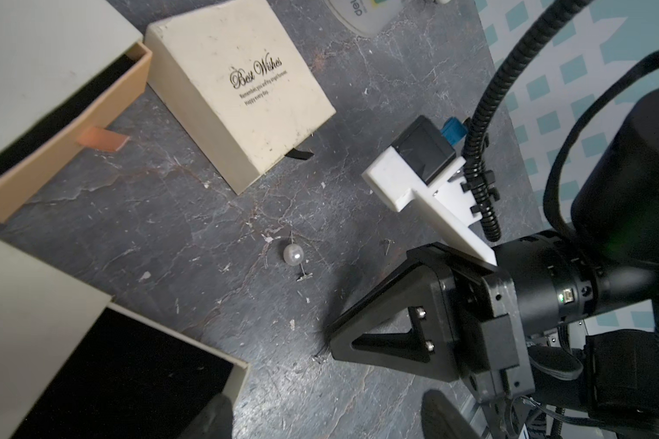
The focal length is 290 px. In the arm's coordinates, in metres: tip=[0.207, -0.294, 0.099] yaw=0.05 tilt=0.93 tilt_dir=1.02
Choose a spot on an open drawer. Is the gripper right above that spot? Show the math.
Open drawer: at (108, 399)
Spot straight below the gripper: (231, 376)
Offset right in the picture ≈ -0.056 m
Offset up in the picture ≈ -0.001 m
Picture right, in the arm's axes = (cos(yaw), sin(yaw)) = (cos(0.05), sin(0.05)) = (0.999, 0.050)
Picture up, in the arm's axes = (-sin(yaw), cos(yaw)) = (-0.050, 0.999)
Move = offset right * picture right + offset up * picture up = -0.056 * (0.999, 0.050) + (-0.001) * (-0.050, 0.999) = (-0.056, -0.004) m
Target = tip + move = (0.207, -0.294) + (-0.056, -0.004) = (0.151, -0.298) m
Length of the move = sqrt((-0.056)^2 + (-0.004)^2) = 0.056 m
Lined up (within 0.02 m)? 0.056 >= 0.02, so no
